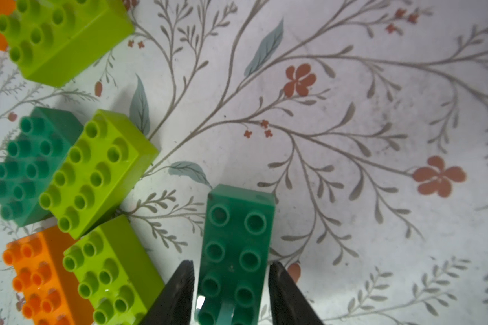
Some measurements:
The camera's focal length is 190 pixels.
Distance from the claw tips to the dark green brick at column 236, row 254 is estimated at 0.6 in.
